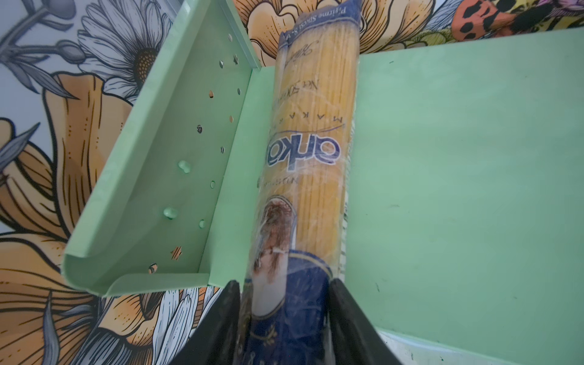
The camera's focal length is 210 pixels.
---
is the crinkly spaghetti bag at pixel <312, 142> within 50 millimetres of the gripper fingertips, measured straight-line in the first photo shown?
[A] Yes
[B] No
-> B
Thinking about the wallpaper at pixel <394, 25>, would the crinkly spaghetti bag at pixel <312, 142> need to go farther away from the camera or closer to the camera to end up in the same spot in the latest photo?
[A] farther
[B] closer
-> A
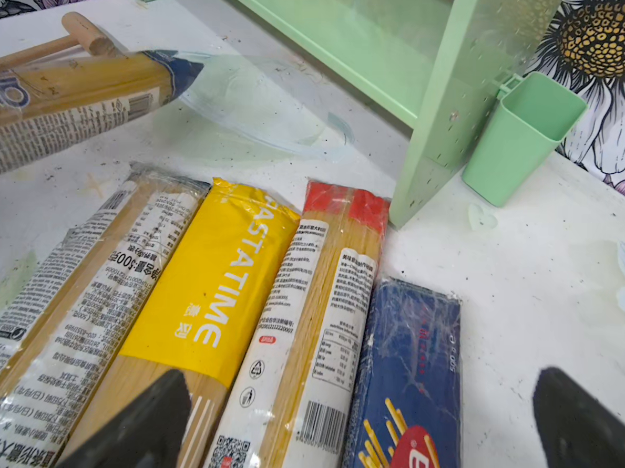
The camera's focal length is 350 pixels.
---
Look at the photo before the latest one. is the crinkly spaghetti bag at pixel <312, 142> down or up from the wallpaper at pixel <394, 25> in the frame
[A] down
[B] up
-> A
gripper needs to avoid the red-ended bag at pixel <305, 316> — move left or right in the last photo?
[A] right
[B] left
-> A
